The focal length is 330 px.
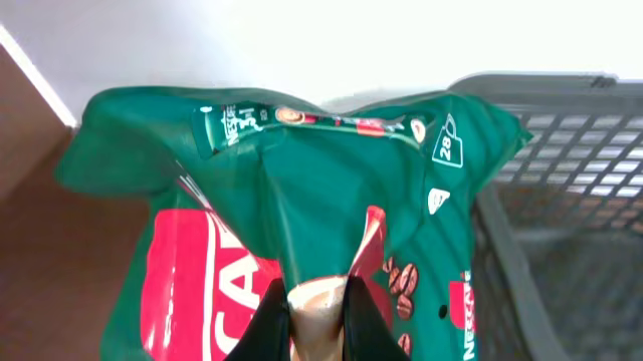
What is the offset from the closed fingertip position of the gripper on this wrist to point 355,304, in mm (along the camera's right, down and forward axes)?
(8, -6, -22)

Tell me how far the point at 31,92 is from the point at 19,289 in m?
0.336

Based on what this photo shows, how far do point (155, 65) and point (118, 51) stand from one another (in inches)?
2.26

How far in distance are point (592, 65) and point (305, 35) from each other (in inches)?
14.56

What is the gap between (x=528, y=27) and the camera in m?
0.388

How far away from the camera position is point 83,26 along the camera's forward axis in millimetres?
475

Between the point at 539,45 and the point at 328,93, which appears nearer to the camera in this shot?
the point at 539,45

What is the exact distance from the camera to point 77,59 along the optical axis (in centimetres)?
52.3

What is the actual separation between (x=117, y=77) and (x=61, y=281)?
327 mm

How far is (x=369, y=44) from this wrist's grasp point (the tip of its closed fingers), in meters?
0.406

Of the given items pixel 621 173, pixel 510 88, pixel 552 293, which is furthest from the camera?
pixel 552 293

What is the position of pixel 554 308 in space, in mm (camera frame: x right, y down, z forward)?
(310, 170, 431)

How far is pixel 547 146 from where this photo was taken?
1.220 feet

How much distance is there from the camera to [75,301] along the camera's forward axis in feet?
1.449

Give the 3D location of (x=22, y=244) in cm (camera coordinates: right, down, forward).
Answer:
(-45.7, 9.6, 49.3)

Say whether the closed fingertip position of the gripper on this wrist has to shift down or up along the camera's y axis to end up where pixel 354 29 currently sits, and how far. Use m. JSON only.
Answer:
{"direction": "up", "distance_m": 0.231}

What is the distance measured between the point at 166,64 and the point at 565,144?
55.6 centimetres

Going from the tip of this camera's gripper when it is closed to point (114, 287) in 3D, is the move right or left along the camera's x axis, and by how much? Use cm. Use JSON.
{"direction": "left", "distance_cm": 29.2}

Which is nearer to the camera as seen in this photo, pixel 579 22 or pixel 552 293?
pixel 579 22

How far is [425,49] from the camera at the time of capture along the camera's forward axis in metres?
0.428

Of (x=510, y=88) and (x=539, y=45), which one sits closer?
(x=510, y=88)

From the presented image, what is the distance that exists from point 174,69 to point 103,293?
34.5 centimetres

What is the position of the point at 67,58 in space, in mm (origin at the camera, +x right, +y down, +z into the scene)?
(-413, -200, 524)

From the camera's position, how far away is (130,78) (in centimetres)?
53.7

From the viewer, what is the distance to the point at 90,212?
53.1 centimetres

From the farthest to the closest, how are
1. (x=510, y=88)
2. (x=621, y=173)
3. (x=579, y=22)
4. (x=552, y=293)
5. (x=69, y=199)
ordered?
(x=69, y=199) > (x=552, y=293) > (x=621, y=173) > (x=579, y=22) > (x=510, y=88)

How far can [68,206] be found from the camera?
53.7cm
